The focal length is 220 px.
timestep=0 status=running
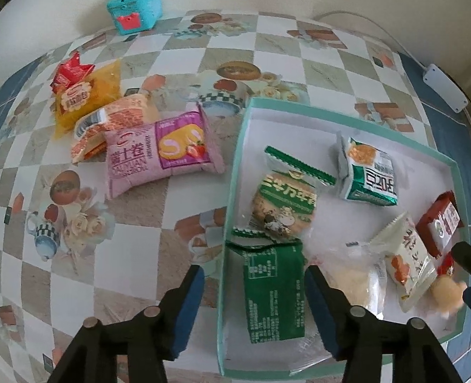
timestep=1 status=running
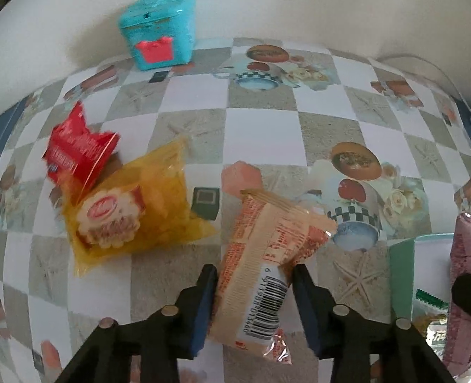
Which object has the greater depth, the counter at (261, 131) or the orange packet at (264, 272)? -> The counter.
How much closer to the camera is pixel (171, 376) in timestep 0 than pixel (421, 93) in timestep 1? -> 95 mm.
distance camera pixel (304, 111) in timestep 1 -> 194 mm.
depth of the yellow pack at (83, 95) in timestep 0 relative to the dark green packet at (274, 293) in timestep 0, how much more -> 50 mm.
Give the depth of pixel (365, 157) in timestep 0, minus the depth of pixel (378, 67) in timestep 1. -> -67 mm.
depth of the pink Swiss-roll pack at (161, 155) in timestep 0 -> 164 mm.
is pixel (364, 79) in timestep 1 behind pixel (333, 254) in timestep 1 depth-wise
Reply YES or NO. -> YES.
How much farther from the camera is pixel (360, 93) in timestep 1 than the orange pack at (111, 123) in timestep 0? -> 35 mm.
